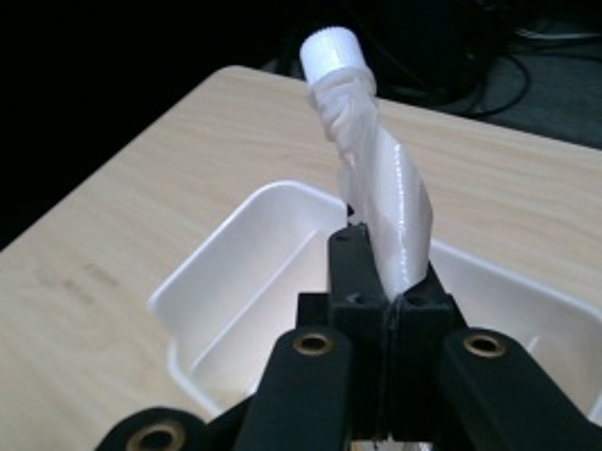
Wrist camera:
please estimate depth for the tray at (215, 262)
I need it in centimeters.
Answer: That's 32.6 centimeters.
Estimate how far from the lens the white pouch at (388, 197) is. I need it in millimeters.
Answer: It's about 93 millimeters away.
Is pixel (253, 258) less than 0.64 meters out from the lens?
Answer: yes
